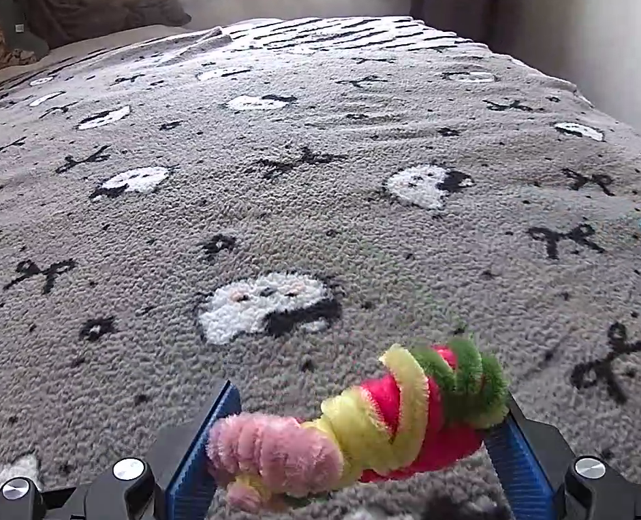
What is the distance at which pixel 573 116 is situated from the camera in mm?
584

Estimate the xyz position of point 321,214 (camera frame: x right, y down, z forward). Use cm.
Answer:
(0.1, -4.0, 37.1)

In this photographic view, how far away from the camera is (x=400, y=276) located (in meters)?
0.310

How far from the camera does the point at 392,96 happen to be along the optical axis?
59.5cm

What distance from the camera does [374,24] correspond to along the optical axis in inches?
44.16

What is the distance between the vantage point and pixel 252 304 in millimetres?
290

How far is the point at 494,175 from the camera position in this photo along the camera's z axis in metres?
0.426

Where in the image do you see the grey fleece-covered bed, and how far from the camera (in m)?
(291,194), 0.395 m

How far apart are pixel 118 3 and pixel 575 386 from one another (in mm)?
1743

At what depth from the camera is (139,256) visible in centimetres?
33.4

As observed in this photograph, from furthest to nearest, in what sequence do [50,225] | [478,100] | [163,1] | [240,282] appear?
[163,1] > [478,100] > [50,225] > [240,282]

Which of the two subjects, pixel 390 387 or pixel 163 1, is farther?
pixel 163 1

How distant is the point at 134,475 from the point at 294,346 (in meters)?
0.198

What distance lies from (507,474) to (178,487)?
71 millimetres

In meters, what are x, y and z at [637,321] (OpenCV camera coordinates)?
(0.248, 0.047, 0.259)

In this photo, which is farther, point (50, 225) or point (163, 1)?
point (163, 1)

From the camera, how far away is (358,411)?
9.1 centimetres

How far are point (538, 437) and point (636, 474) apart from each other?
194 mm
